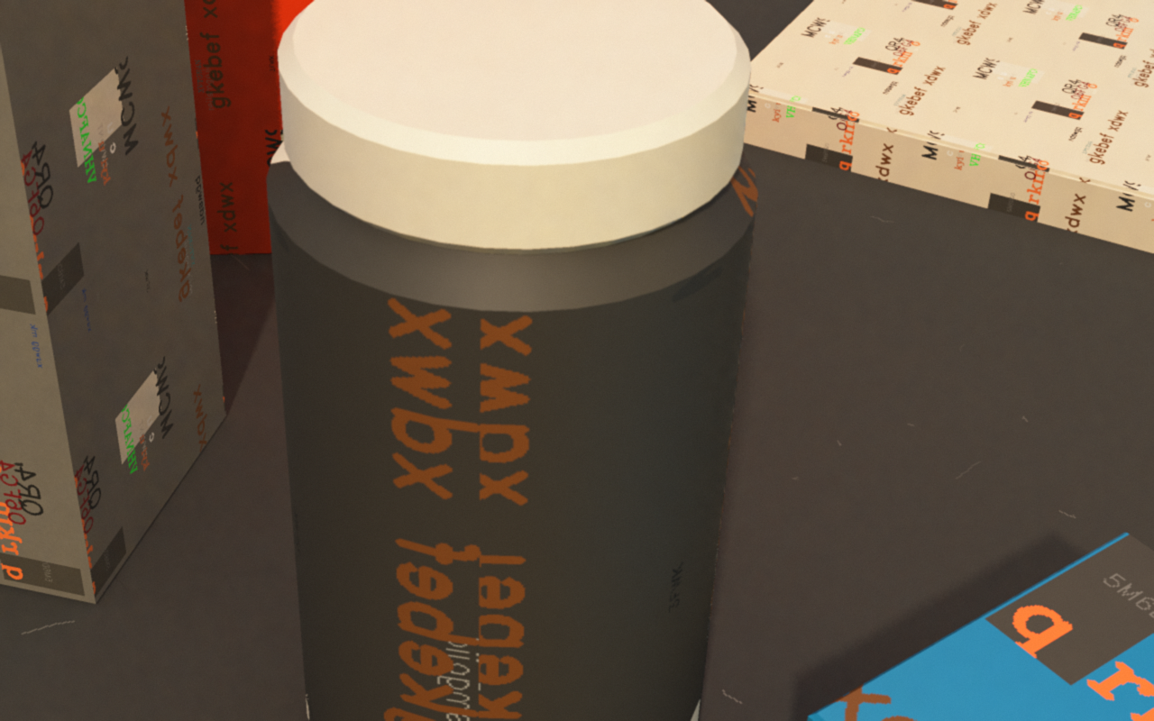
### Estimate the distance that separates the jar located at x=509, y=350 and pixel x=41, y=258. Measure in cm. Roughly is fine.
That's roughly 11 centimetres.

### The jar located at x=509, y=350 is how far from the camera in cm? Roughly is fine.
21 centimetres.

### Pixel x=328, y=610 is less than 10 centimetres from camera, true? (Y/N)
N

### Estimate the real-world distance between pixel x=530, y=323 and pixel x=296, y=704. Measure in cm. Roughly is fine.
I get 13 centimetres.

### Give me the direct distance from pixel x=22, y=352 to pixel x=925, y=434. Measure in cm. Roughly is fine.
Approximately 19 centimetres.

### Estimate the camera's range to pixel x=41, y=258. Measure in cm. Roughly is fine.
That's 28 centimetres.

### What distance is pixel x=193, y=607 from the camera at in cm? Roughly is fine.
About 32 centimetres from the camera.

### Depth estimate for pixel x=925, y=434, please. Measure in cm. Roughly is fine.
It's 37 centimetres away.

